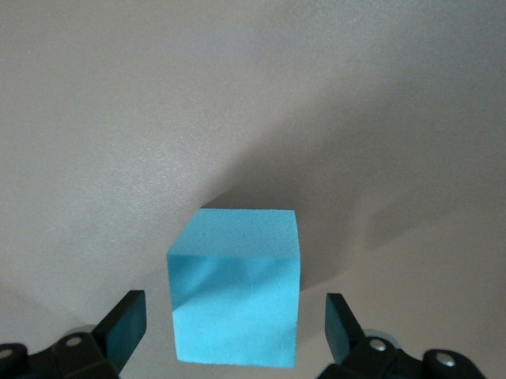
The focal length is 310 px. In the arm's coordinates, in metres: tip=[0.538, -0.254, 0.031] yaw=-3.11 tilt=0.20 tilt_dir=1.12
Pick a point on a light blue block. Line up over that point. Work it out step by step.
Light blue block: at (237, 296)
Spot straight below the gripper: (236, 308)
Offset right in the picture ≈ 0.005 m
Offset up in the picture ≈ 0.023 m
Picture right, in the arm's axes = (cos(yaw), sin(yaw)) = (cos(-3.11), sin(-3.11)) = (-1.000, -0.032)
Picture up, in the arm's axes = (-sin(yaw), cos(yaw)) = (0.032, -1.000)
Move = offset right · picture right + offset up · picture up = 0.005 · (-1.000, -0.032) + 0.023 · (0.032, -1.000) = (-0.004, -0.023) m
Goal = tip + move = (0.538, -0.254) + (-0.004, -0.023) = (0.534, -0.277) m
Distance to move = √((-0.004)² + (-0.023)²) = 0.023 m
Lined up before moving (within 0.02 m)? 0.023 ≥ 0.02, so no
